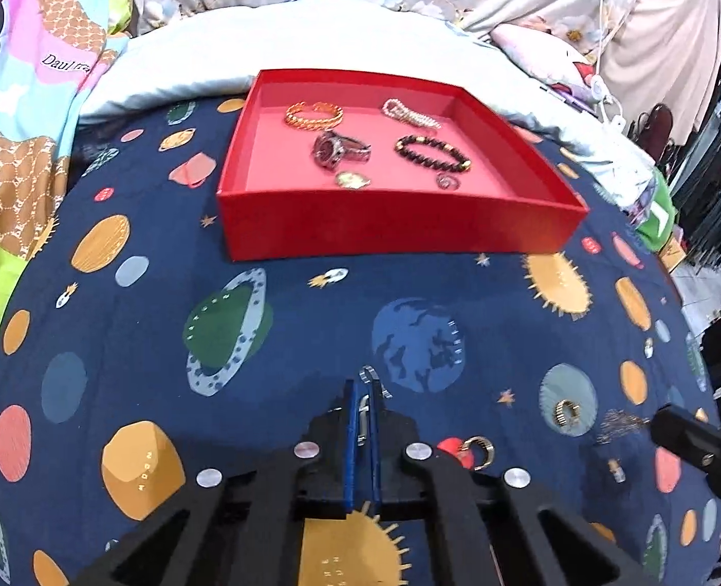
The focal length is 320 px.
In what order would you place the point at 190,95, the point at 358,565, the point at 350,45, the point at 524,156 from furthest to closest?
the point at 350,45 → the point at 190,95 → the point at 524,156 → the point at 358,565

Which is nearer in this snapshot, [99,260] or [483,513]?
[483,513]

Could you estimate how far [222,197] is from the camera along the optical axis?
131 millimetres

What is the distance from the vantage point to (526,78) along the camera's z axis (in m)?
0.658

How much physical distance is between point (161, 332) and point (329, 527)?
0.124 metres

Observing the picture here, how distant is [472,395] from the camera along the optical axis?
0.147 meters

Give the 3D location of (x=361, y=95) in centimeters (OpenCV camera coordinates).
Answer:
(0.0, -22.4, 31.0)

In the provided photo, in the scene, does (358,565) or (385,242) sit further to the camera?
(385,242)

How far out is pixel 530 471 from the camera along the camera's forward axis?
0.126m

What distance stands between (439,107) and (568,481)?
393mm

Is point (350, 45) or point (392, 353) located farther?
point (350, 45)

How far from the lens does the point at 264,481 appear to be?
0.061 metres

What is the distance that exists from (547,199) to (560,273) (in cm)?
6.3

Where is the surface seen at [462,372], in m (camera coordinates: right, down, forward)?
(0.053, 0.041, 0.154)

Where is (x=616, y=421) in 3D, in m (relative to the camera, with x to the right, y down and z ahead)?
(0.171, 0.083, 0.145)

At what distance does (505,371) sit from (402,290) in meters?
0.075

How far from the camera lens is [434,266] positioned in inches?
7.55

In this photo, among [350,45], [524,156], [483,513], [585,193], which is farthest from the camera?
[350,45]

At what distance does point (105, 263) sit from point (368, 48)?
51.2 centimetres

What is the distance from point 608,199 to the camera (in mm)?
337

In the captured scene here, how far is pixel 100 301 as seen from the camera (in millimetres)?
142

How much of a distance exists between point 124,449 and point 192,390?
0.158ft

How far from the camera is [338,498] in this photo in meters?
0.061
